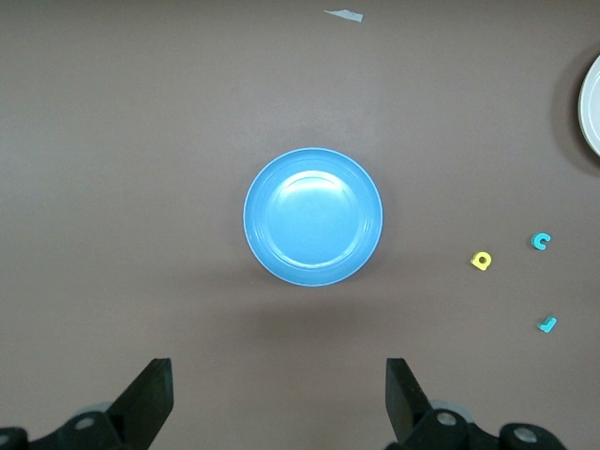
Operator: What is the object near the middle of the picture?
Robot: It is a round blue plate.
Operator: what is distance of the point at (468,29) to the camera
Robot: 511 millimeters
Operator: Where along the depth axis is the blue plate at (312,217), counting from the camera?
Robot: 535 millimeters
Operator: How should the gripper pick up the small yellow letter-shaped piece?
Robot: Pinch it gently by its sides
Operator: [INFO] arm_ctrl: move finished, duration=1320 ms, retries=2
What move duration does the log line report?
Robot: 1320 ms
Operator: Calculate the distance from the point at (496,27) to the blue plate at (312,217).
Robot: 374 millimeters
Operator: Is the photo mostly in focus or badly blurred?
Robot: Mostly in focus
